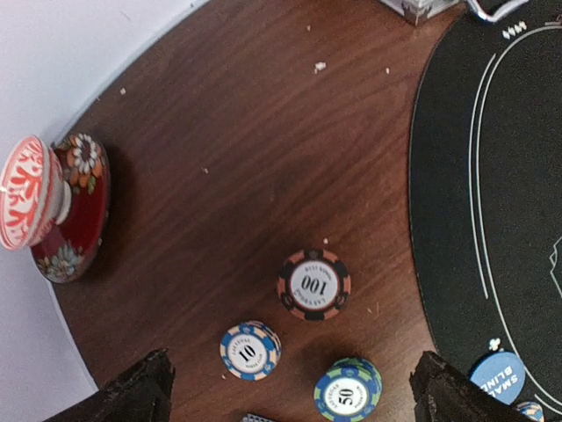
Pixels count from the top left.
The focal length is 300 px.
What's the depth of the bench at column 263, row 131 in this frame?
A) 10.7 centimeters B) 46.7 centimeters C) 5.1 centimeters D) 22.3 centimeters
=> D
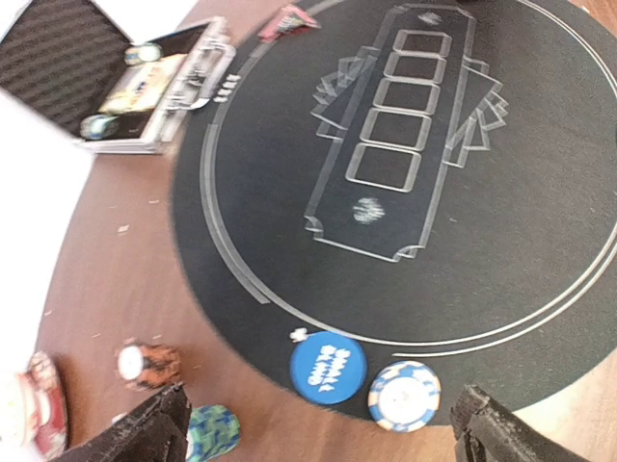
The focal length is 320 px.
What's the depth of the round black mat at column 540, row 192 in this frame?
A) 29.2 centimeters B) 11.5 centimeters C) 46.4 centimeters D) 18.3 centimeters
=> D
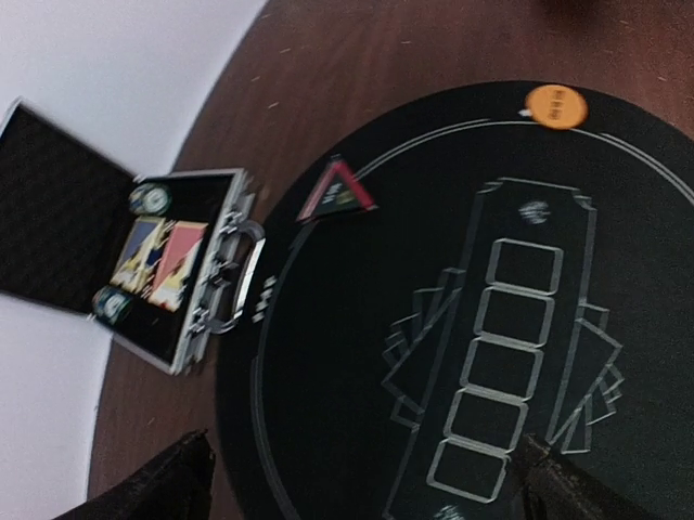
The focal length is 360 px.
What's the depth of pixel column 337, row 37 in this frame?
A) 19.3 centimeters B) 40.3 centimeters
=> B
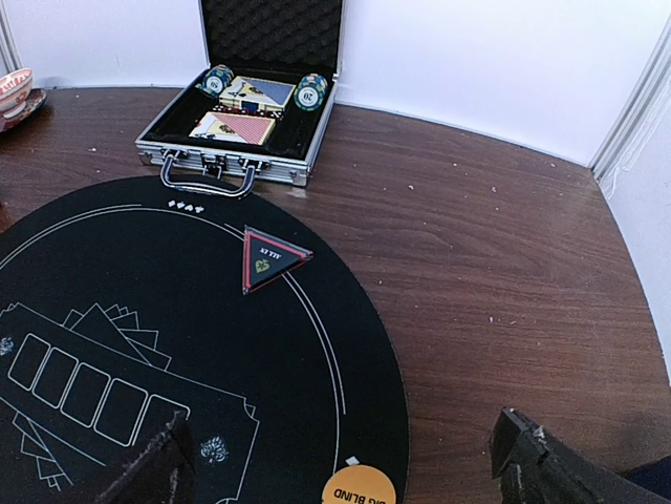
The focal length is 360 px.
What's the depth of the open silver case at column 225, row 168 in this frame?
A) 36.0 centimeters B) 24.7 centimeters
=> A
